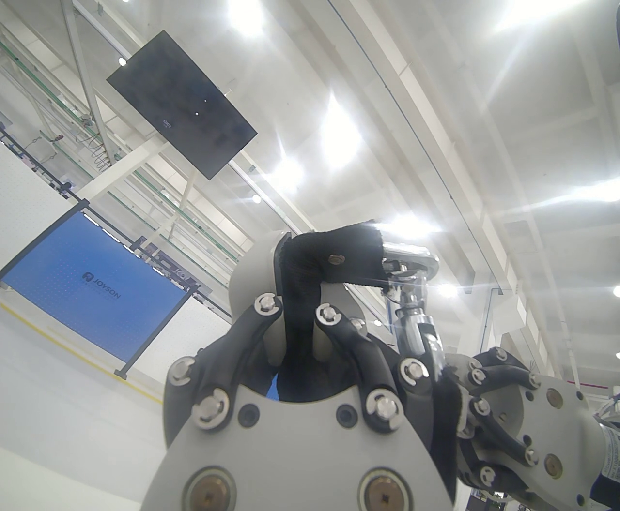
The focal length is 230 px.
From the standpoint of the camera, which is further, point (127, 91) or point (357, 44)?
point (357, 44)

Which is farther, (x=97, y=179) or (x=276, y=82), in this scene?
(x=276, y=82)

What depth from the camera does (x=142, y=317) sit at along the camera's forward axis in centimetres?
249.5

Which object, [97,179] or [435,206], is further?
[435,206]

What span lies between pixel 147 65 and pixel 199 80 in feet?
1.937

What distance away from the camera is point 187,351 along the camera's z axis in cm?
269.6

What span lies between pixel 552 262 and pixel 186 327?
9.425 metres

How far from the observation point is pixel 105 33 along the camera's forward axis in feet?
11.774

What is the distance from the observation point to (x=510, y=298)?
6222 millimetres

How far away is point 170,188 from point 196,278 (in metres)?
3.276

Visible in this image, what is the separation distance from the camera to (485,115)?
4763 mm

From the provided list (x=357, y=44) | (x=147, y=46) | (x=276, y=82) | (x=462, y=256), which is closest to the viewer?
(x=147, y=46)

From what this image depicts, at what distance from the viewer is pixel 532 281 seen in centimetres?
688.0

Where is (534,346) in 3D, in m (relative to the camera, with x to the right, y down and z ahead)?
(7.853, 3.091, 7.247)

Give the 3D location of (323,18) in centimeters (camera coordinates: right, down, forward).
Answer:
(42.9, -462.7, 423.3)

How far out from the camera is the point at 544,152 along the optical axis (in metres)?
4.761

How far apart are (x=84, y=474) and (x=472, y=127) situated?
24.784 feet

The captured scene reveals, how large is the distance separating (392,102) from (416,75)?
0.669m

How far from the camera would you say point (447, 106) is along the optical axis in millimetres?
4911

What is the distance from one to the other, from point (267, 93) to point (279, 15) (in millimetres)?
1517

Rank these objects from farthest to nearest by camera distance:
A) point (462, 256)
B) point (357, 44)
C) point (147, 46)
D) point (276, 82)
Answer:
1. point (462, 256)
2. point (276, 82)
3. point (357, 44)
4. point (147, 46)

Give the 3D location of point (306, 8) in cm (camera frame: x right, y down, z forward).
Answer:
(10.8, -485.8, 424.6)

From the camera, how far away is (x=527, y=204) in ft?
18.541
